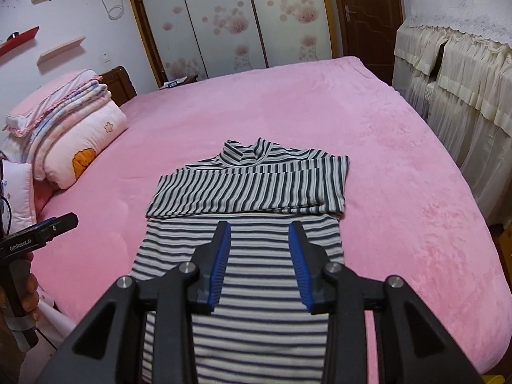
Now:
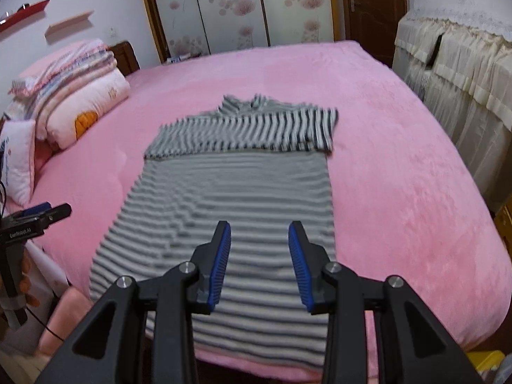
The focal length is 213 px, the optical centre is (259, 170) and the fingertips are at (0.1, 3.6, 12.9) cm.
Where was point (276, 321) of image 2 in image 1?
out of view
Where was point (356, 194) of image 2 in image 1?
[370, 264]
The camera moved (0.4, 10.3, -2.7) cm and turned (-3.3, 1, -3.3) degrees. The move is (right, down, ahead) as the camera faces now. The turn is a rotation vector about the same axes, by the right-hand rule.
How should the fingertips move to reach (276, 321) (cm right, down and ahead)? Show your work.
Match in image 1: out of view, so can't triangulate
Depth ≈ 20.6 cm
Right of the camera ≈ 1.9 cm
Down from the camera ≈ 17.9 cm
From the fingertips = (right, down, depth) - fingertips = (1.9, 17.9, 20.6) - (0.1, 3.6, 12.9) = (1.8, 14.3, 7.7) cm
Is that point where the fingertips would close? no
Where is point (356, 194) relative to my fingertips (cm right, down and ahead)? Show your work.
Match in image 1: (370, 264)
Lens distortion: too large to triangulate
Depth ≈ 32.5 cm
Right of the camera ≈ 16.0 cm
Down from the camera ≈ 4.0 cm
From the fingertips = (right, down, depth) - fingertips = (16.0, 4.0, 32.5) - (0.1, 3.6, 12.9) = (15.9, 0.4, 19.6) cm
Is that point where the fingertips would close? no
